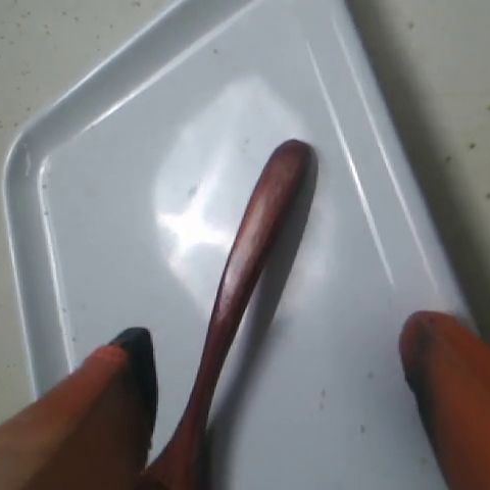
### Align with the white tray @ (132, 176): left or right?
left

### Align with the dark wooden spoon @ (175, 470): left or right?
left

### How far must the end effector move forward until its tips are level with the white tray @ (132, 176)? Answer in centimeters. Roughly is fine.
11

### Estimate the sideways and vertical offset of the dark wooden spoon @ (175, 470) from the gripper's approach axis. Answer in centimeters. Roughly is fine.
4 left, then 7 down

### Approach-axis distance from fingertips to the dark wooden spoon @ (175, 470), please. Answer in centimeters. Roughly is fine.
3

